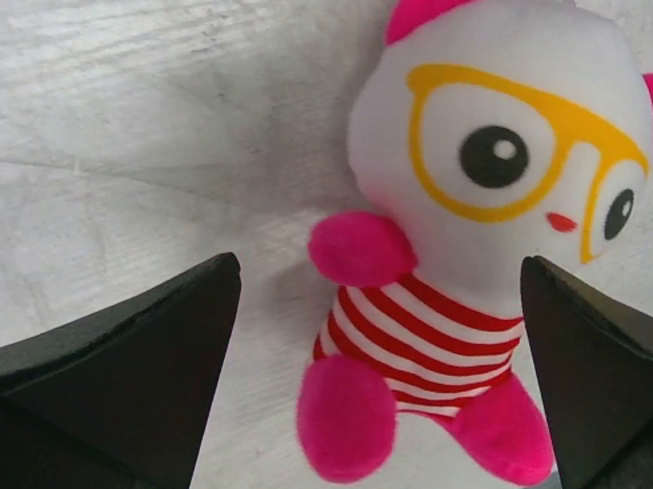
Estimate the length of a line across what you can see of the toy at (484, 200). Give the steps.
True size ≈ 16.1 cm
Endpoints: (408, 411), (556, 1)
Size in the image = √((556 - 408)² + (411 - 1)²) = 436 px
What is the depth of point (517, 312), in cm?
19.0
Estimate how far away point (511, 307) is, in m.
0.186
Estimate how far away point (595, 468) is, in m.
0.095
